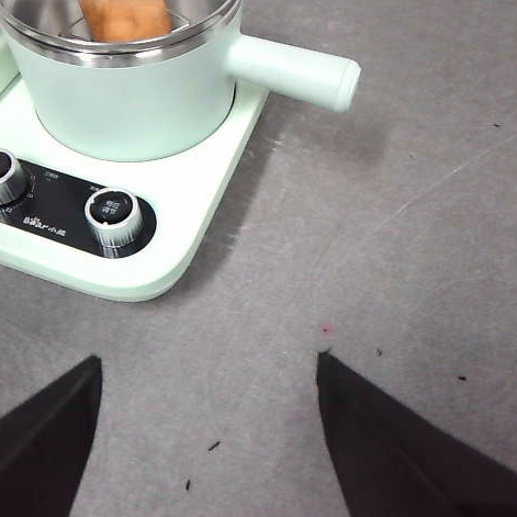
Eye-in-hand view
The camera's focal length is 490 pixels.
- hand lateral shift for the potato seen at (123, 12): Left by 5.1 centimetres
- vertical gripper jog to the potato seen at (123, 12) in wrist frame: Up by 9.9 centimetres
